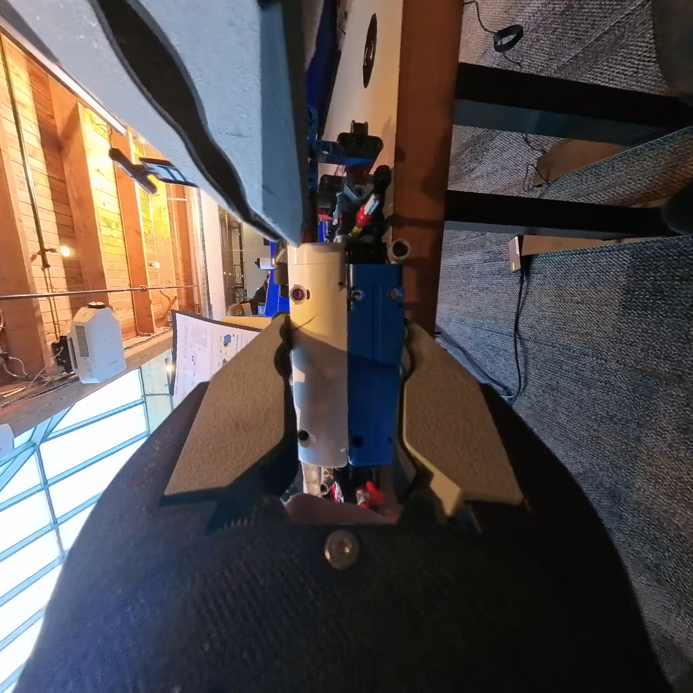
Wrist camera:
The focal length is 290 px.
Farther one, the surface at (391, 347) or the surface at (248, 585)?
The surface at (391, 347) is the farther one.

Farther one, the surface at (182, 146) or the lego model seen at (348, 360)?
The lego model seen at (348, 360) is the farther one.

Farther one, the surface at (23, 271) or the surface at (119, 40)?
The surface at (23, 271) is the farther one.

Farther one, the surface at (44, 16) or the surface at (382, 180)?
The surface at (382, 180) is the farther one.

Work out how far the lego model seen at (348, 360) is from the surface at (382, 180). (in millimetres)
The distance is about 104 millimetres.

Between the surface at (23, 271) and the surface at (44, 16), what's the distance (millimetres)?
About 4151 millimetres.

